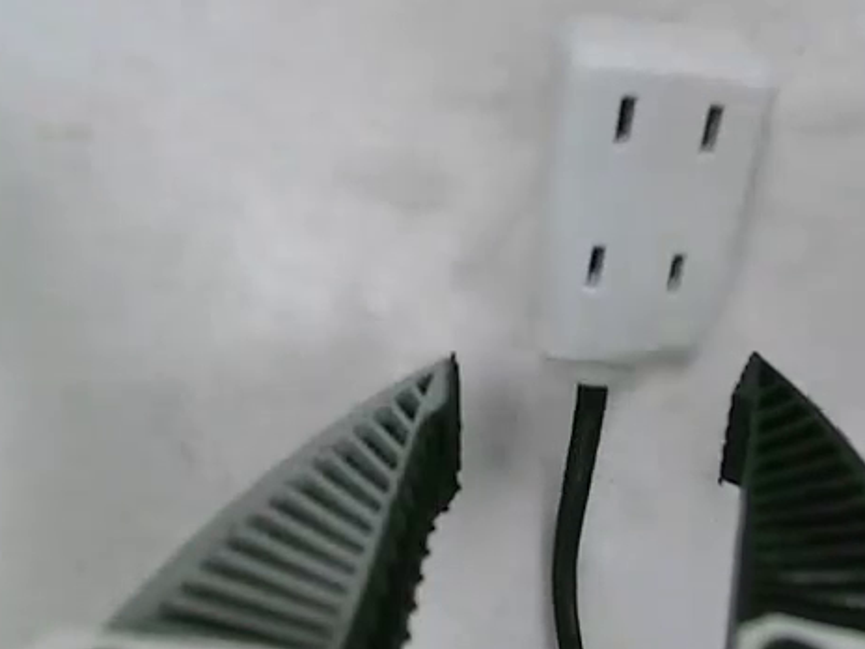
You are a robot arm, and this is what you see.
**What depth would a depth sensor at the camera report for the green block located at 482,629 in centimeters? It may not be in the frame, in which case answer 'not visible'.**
not visible

